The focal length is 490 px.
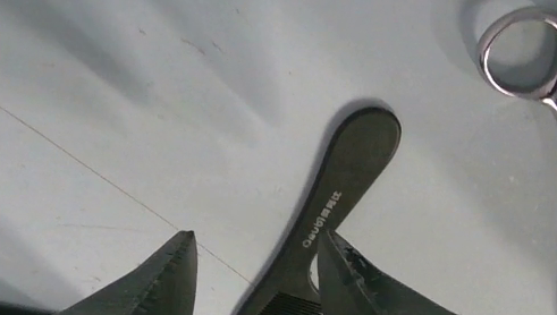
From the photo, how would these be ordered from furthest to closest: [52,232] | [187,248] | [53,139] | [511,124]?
[52,232] > [53,139] > [511,124] > [187,248]

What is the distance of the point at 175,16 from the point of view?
5.87 inches

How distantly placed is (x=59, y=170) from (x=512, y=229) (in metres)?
0.172

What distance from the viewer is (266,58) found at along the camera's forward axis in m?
0.154

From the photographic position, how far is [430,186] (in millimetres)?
174

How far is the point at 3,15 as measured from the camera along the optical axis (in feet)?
0.504

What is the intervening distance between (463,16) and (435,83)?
0.82 inches

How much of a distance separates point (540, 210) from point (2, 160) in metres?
0.201

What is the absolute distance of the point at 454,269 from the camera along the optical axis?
194 millimetres

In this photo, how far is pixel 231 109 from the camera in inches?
6.47

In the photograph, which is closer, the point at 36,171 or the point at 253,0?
the point at 253,0

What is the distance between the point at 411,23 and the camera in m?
0.144

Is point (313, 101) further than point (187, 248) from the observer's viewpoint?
Yes

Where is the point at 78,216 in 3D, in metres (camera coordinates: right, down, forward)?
(-0.083, 0.025, 0.198)

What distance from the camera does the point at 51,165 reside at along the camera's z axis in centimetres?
18.5

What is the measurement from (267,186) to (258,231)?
2.3 cm

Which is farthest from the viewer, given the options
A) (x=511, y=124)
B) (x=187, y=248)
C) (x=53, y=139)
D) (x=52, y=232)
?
(x=52, y=232)

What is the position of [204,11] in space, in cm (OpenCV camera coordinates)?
(-2.2, -4.3, 14.7)

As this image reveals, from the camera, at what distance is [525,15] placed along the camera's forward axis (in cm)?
13.4

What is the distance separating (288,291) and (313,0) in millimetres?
123

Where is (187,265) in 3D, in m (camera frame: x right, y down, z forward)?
(-0.025, 0.030, 0.132)

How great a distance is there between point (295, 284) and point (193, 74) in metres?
0.100

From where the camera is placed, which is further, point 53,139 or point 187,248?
point 53,139
